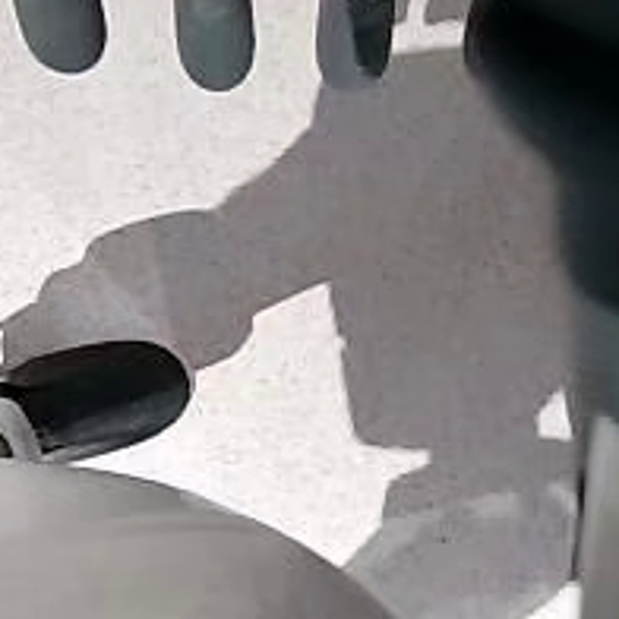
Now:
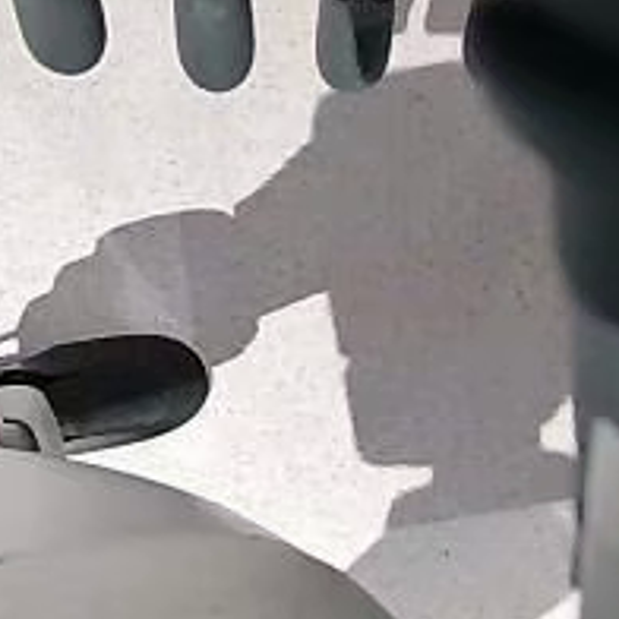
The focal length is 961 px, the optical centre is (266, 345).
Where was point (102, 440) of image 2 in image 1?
[83, 449]
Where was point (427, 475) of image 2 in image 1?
[422, 462]
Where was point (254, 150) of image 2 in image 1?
[222, 149]
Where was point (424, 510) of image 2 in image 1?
[419, 498]
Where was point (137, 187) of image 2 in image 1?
[106, 194]
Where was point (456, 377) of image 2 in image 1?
[440, 362]
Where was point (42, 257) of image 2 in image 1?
[15, 269]
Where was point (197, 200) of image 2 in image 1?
[170, 203]
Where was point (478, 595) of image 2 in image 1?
[478, 580]
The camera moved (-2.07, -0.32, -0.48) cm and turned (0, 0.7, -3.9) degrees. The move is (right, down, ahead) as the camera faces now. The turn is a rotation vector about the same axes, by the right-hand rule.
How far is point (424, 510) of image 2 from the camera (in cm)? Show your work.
In image 1: (419, 498)
Lens distortion: small
With the camera's turn undone = (419, 498) rotated by (0, -0.7, 3.9) degrees = (396, 507)
Parallax in x = 396 - 424 = -28 px
Pixels from centre = 396 - 266 = 130 px
Depth = (focal length * move right - pixels from centre * move ahead) / parallax = (961 * (-2.07) - 130 * (-0.48)) / (-28) = (-1989.27 - (-62.4)) / (-28) = -1926.87 / (-28) = 68.8 cm
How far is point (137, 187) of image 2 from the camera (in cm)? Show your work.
In image 1: (106, 194)
Lens distortion: small
With the camera's turn undone = (106, 194) rotated by (0, -0.7, 3.9) degrees = (105, 183)
Parallax in x = 105 - 137 = -32 px
Pixels from centre = 105 - 266 = -161 px
Depth = (focal length * move right - pixels from centre * move ahead) / parallax = (961 * (-2.07) - (-161) * (-0.48)) / (-32) = (-1989.27 - 77.28) / (-32) = -2066.55 / (-32) = 64.6 cm
